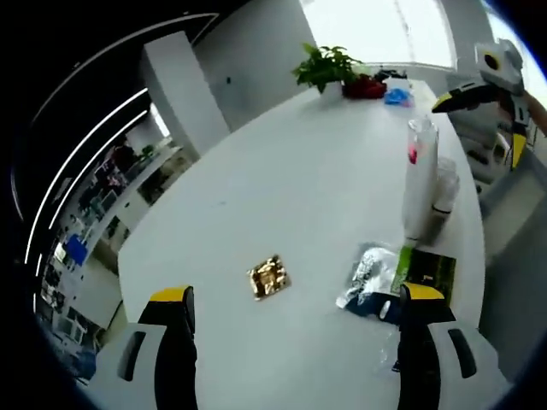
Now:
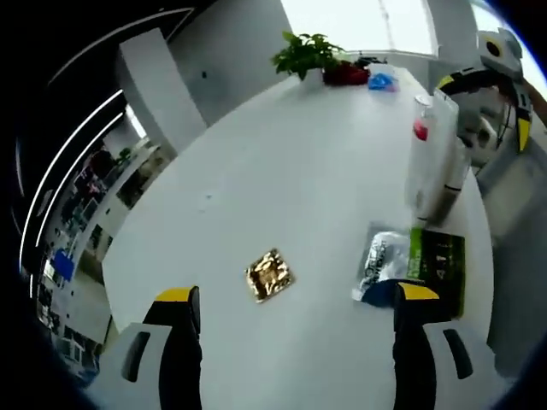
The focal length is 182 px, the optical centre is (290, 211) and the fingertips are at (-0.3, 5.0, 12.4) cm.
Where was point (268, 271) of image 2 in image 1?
[269, 274]
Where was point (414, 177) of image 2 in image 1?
[406, 198]
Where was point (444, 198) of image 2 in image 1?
[434, 220]
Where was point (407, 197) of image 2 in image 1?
[402, 216]
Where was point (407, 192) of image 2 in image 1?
[402, 211]
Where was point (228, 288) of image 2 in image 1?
[230, 287]
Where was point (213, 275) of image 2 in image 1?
[216, 275]
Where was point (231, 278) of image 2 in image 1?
[233, 277]
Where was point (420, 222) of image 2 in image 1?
[410, 241]
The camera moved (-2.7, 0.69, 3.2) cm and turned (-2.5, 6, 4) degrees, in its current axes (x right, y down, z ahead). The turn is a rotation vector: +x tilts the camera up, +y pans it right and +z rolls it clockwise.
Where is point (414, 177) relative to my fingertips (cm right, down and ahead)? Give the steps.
Match in image 1: (406, 198)
Lens distortion: too large to triangulate
Estimated depth: about 18.9 cm
Right of the camera: about 15.8 cm
Down from the camera: about -4.3 cm
From the fingertips = (right, down, depth) - fingertips = (15.8, -4.3, 18.9) - (-0.3, 5.0, 12.4) = (16.1, -9.3, 6.5) cm
If I closed now, would that point be between the fingertips? no
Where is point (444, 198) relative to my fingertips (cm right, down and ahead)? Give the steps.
Match in image 1: (434, 220)
Lens distortion: too large to triangulate
Estimated depth: about 16.3 cm
Right of the camera: about 19.0 cm
Down from the camera: about -1.6 cm
From the fingertips = (right, down, depth) - fingertips = (19.0, -1.6, 16.3) - (-0.3, 5.0, 12.4) = (19.3, -6.6, 3.9) cm
If I closed now, would that point be between the fingertips? no
